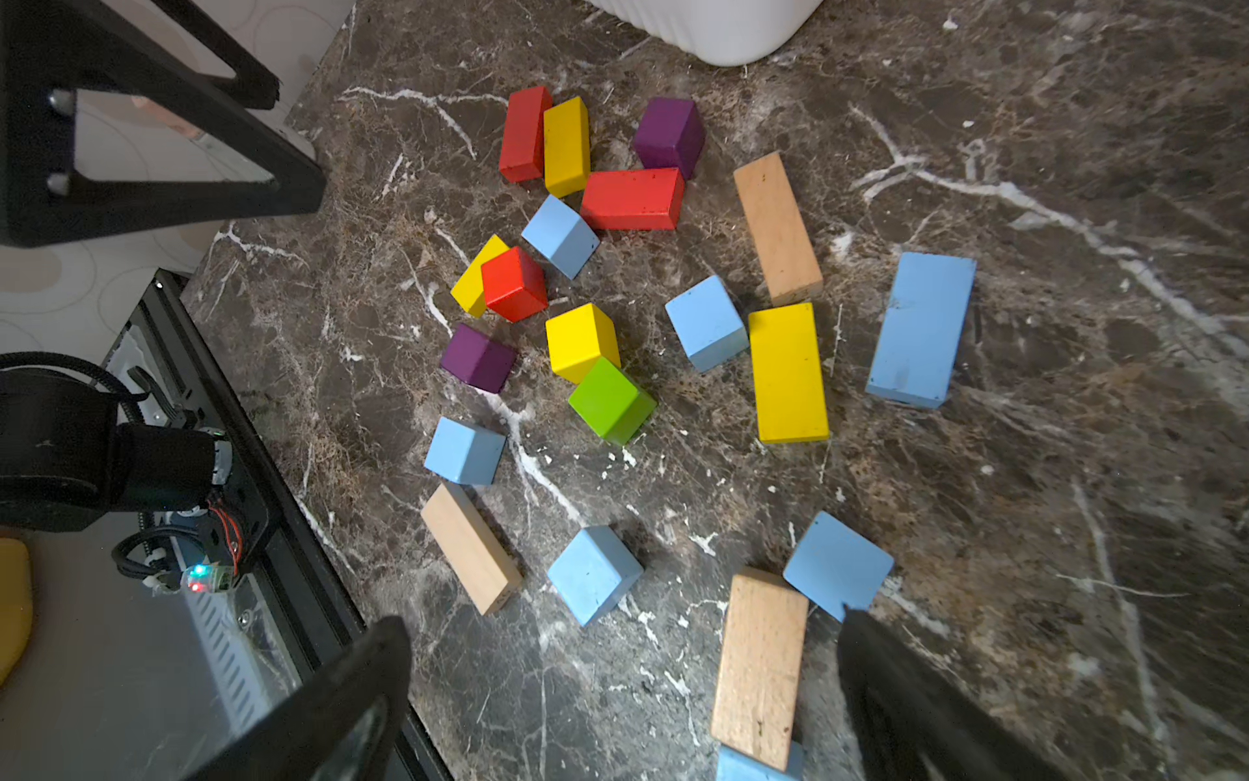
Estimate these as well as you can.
the depth at the tan brick at (759, 669)? Report lengths in millimetres. Leave out the unit.
Answer:
172
Does the blue cube at (594, 575) measure wider than 22 millimeters across? Reply YES or NO.
Answer:
YES.
In three-dimensional space, how far apart are the tan brick at (759, 669) and the blue cube at (594, 575)? Report lengths in millimetres. Leave out the unit.
Answer:
78
How far is the blue cube at (594, 575) from me, looking through this camera? Report lengths in millimetres. Leave out the unit.
Answer:
206
